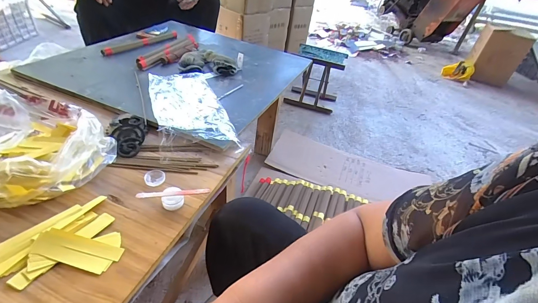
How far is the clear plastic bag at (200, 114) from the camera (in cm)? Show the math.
Opposite edges: (148, 73), (240, 147)
Real size ≈ 30.1 cm
Apparent size = √((240 - 148)² + (147 - 73)²) = 118 px
Focal length ≈ 280 px
Depth = focal length · real size / apparent size = 280 · 30.1 / 118 = 71.4 cm
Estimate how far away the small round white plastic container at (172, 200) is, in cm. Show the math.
Opposite edges: (172, 186), (172, 211)
Real size ≈ 4.4 cm
Apparent size = 211 - 186 = 25 px
Depth = focal length · real size / apparent size = 280 · 4.4 / 25 = 49.3 cm
